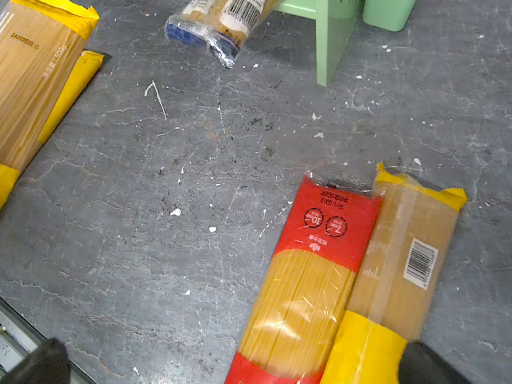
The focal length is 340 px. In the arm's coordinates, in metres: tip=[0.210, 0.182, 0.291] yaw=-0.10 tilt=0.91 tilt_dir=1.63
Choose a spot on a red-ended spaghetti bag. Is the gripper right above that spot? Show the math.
Red-ended spaghetti bag: pixel (302, 304)
Where the gripper would land: (293, 336)
Error right in the picture ≈ 0.010 m
Error up in the picture ≈ 0.026 m
Picture right, in the arm's axes = (cos(yaw), sin(yaw)) = (cos(-0.10), sin(-0.10)) = (0.995, -0.100)
Picture up, in the arm's axes = (-sin(yaw), cos(yaw)) = (0.100, 0.995)
Move = error right × picture right + error up × picture up = 0.010 × (0.995, -0.100) + 0.026 × (0.100, 0.995) = (0.013, 0.025) m
Target = tip + move = (0.210, 0.182) + (0.013, 0.025) = (0.223, 0.207) m
Distance to move = √(0.013² + 0.025²) = 0.028 m
Lined up (within 0.02 m)? 0.028 ≥ 0.02, so no
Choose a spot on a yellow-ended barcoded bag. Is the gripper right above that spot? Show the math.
Yellow-ended barcoded bag: pixel (402, 278)
Where the gripper would land: (293, 336)
Error right in the picture ≈ 0.104 m
Error up in the picture ≈ 0.047 m
Picture right, in the arm's axes = (cos(yaw), sin(yaw)) = (cos(-0.10), sin(-0.10)) = (0.995, -0.100)
Picture up, in the arm's axes = (-sin(yaw), cos(yaw)) = (0.100, 0.995)
Move = error right × picture right + error up × picture up = 0.104 × (0.995, -0.100) + 0.047 × (0.100, 0.995) = (0.108, 0.036) m
Target = tip + move = (0.210, 0.182) + (0.108, 0.036) = (0.318, 0.218) m
Distance to move = √(0.108² + 0.036²) = 0.114 m
Lined up (within 0.02 m)? 0.114 ≥ 0.02, so no
